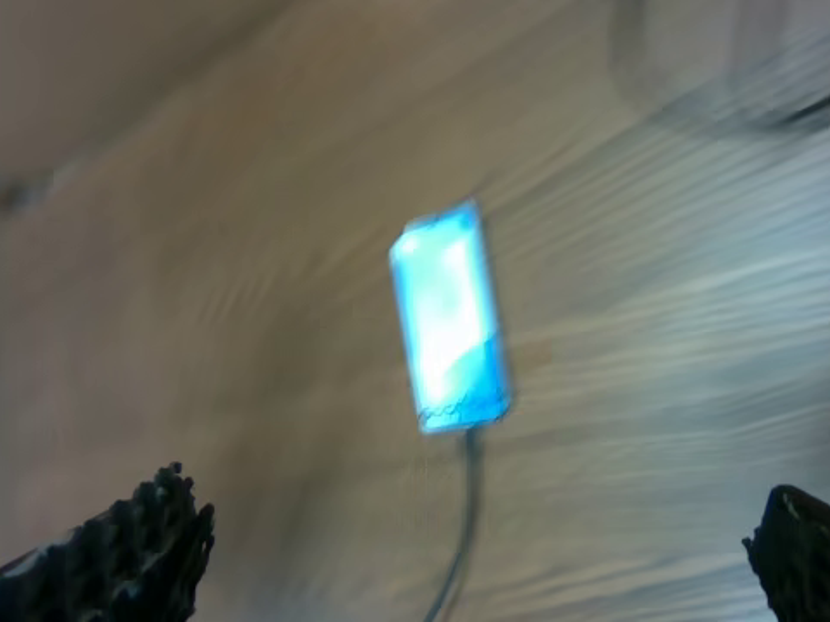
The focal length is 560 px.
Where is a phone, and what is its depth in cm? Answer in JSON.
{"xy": [436, 256], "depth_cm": 43.5}
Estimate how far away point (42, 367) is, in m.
0.765
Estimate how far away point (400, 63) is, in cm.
47.2
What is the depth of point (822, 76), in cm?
31.8
